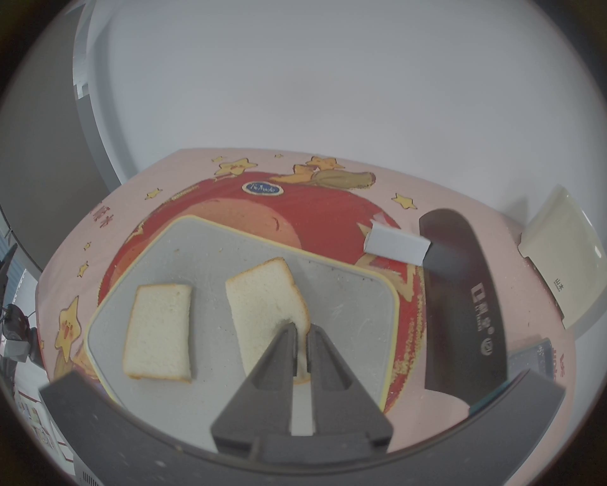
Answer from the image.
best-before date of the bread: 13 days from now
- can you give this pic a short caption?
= A gripper reaches for a slice of bread on a grey board.
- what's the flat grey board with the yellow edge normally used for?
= cutting food on
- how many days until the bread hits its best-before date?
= 13 days
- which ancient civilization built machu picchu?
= The Inca built Machu Picchu in the 15th century.
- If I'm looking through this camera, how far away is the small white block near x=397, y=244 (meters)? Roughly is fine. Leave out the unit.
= 0.14
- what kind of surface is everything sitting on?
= a pink table with a cartoon print
